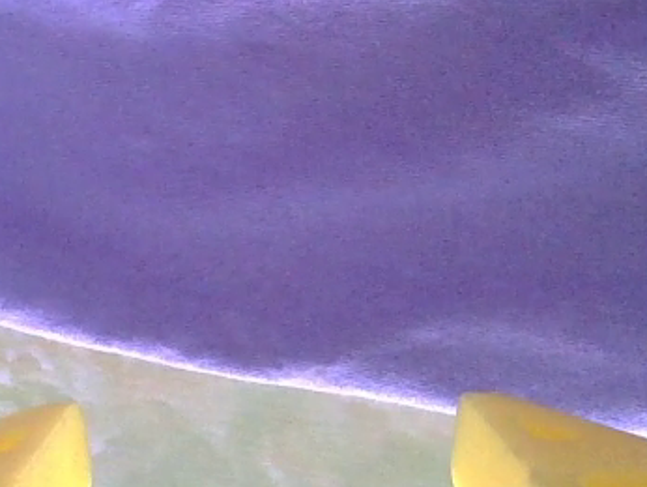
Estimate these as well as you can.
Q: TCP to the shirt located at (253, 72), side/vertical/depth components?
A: Left: 0.3 centimetres; up: 2.5 centimetres; forward: 6.8 centimetres
